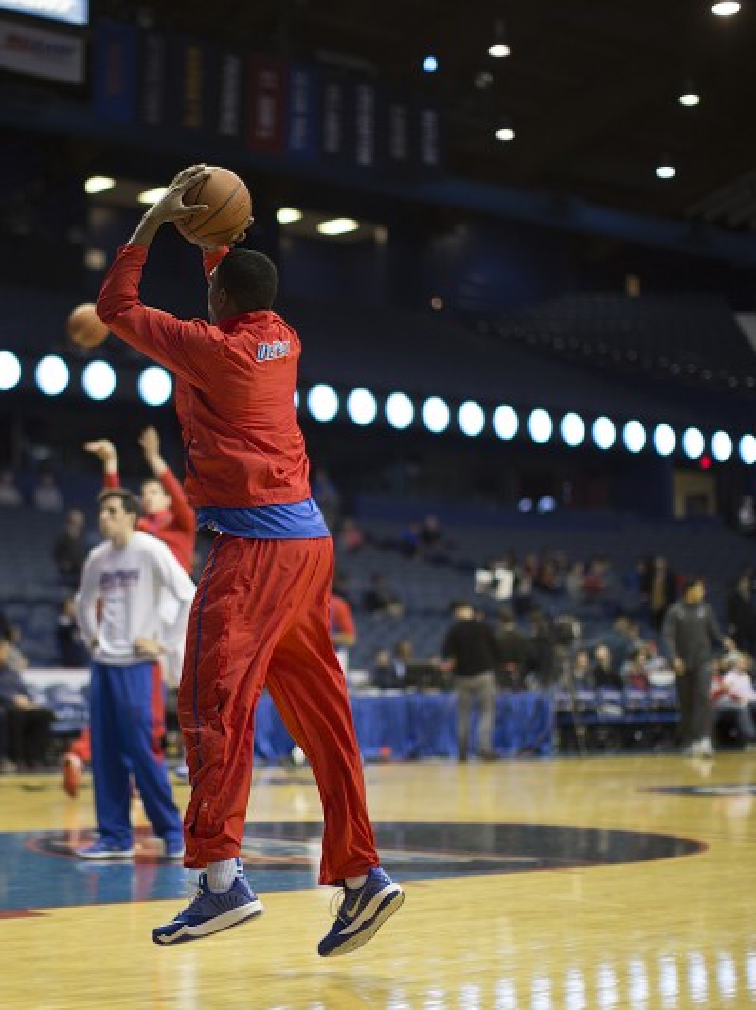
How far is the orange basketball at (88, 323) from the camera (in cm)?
929.7
